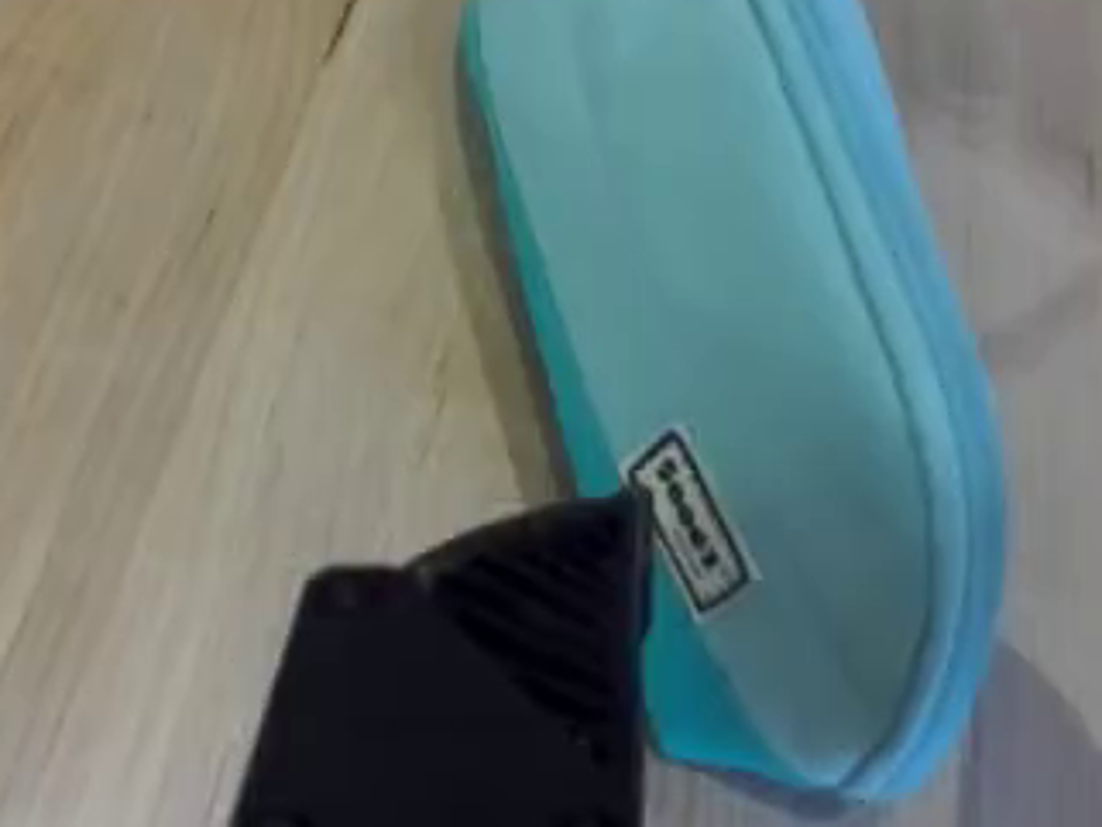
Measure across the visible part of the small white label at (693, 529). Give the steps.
True size ≈ 3.2 cm
Edge pixels: (649, 445), (729, 597)
Apparent size = √((729 - 649)² + (597 - 445)²) = 172 px
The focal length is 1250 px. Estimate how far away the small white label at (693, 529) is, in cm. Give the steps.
Distance from the camera = focal length · true size / apparent size = 1250 · 3.2 / 172 = 23.3 cm
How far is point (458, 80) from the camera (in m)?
0.324
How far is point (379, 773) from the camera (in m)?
0.113
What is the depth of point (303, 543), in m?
0.263
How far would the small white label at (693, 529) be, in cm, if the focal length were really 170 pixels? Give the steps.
Distance from the camera = focal length · true size / apparent size = 170 · 3.2 / 172 = 3.2 cm
